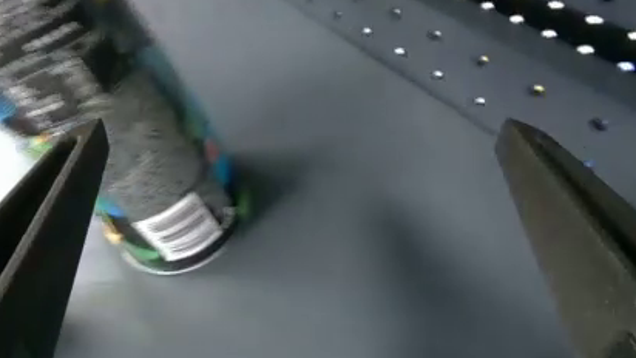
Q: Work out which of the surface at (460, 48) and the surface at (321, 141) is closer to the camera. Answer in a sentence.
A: The surface at (460, 48) is closer to the camera.
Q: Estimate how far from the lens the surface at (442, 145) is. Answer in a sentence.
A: Its depth is about 0.241 meters.
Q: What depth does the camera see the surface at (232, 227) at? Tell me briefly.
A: Looks like 0.227 meters.
